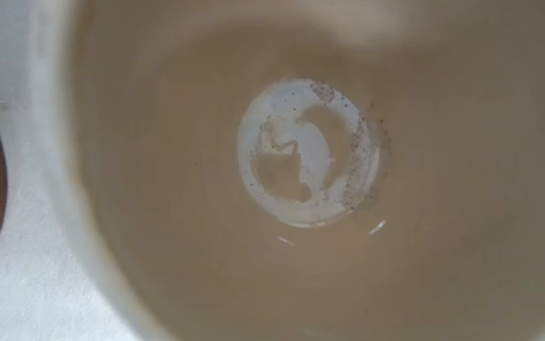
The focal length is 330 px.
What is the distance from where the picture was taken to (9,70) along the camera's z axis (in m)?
0.139

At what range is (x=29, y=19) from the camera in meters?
0.140

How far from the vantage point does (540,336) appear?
4.3 centimetres

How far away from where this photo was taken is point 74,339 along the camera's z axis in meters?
0.135

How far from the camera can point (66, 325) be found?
13.6 cm

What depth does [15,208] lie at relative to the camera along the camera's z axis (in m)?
0.137

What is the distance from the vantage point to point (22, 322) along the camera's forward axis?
0.136 m

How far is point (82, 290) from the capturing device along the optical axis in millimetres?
136

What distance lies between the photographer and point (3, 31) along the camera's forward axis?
0.140 meters
